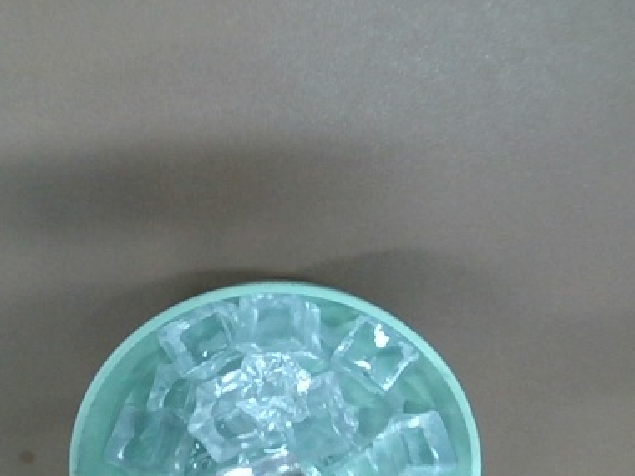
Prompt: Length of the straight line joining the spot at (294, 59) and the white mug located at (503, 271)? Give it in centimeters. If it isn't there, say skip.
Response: skip

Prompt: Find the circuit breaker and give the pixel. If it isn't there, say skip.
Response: skip

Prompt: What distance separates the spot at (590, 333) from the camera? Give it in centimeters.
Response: The depth of the spot at (590, 333) is 25.6 cm.

